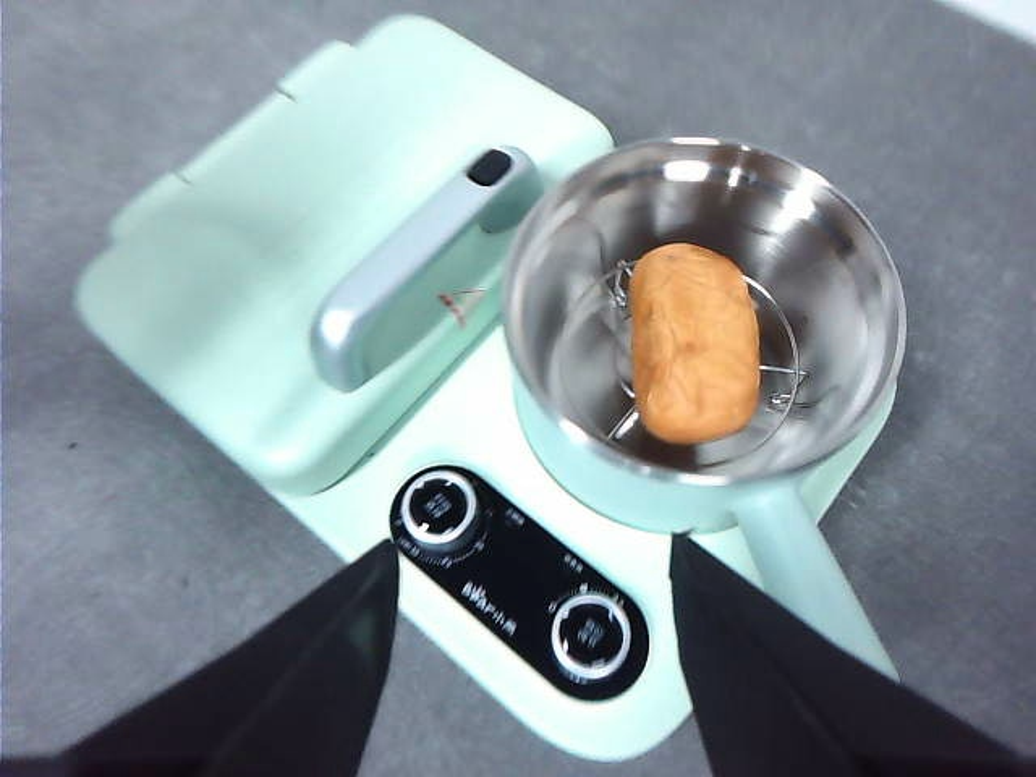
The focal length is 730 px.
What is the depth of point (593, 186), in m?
0.307
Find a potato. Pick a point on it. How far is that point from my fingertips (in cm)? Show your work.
Where the fingertips would meet: at (536, 561), depth ≈ 12.3 cm
Potato: at (696, 327), depth ≈ 28.6 cm
Ahead = object depth - fingertip depth = 28.6 - 12.3 = 16.3 cm
Right of the fingertips ≈ 6.4 cm
Down from the fingertips ≈ -5.2 cm
Total distance = sqrt(ahead^2 + right^2 + down^2) = sqrt(16.3^2 + 6.4^2 + (-5.2)^2) = 18.3 cm
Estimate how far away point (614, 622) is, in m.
0.302
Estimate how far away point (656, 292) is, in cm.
29.6
